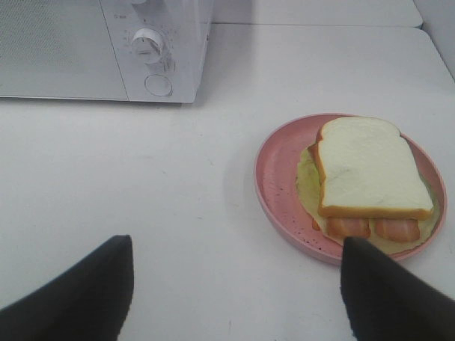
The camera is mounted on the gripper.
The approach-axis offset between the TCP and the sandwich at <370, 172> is 262 millimetres.
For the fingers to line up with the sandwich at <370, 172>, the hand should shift 143 millimetres right.
